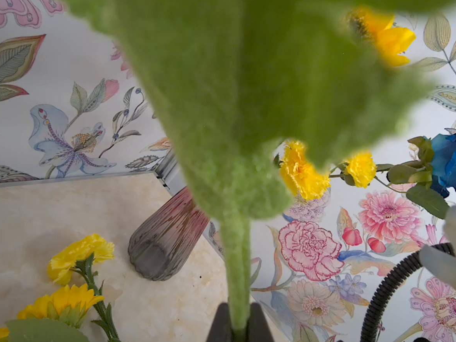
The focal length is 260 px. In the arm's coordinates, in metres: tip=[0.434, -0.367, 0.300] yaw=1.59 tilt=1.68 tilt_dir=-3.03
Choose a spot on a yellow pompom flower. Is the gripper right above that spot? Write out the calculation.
Yellow pompom flower: pixel (95, 245)
Spot straight below the gripper: below the image
Offset right in the image: about -0.073 m
Offset up in the image: about 0.234 m
Image right, in the arm's axes = (cos(yaw), sin(yaw)) = (cos(1.59), sin(1.59)) = (-0.019, 1.000)
Image up, in the arm's axes = (-sin(yaw), cos(yaw)) = (-1.000, -0.019)
Move = offset right * image right + offset up * image up = -0.073 * (-0.019, 1.000) + 0.234 * (-1.000, -0.019) = (-0.233, -0.077) m
Target = tip + move = (0.434, -0.367) + (-0.233, -0.077) = (0.201, -0.444) m
Length of the move = sqrt((-0.233)^2 + (-0.077)^2) = 0.245 m
Lined up (within 0.02 m)? 0.245 >= 0.02, so no
